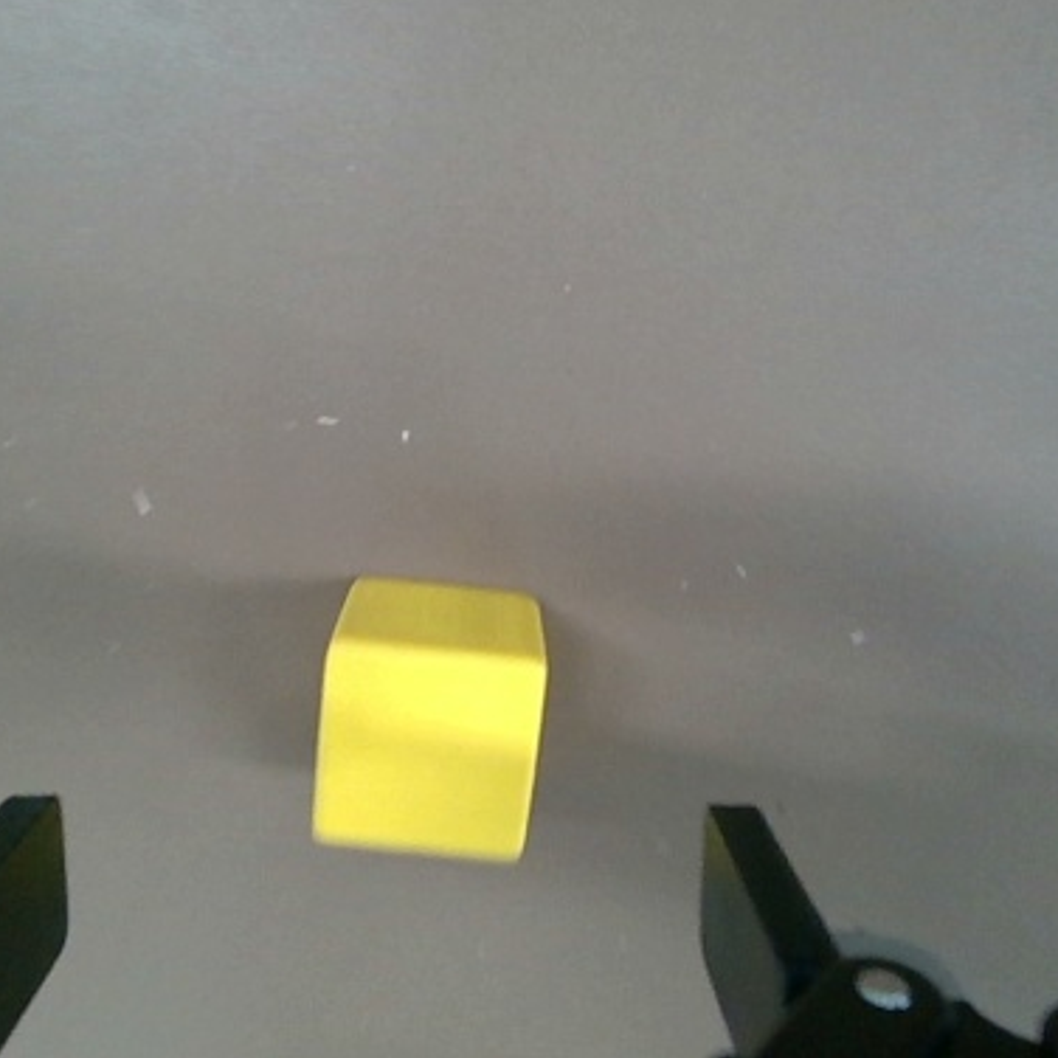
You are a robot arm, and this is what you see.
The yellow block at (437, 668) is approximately 0.049 m in width.
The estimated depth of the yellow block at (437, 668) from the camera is 0.244 m.
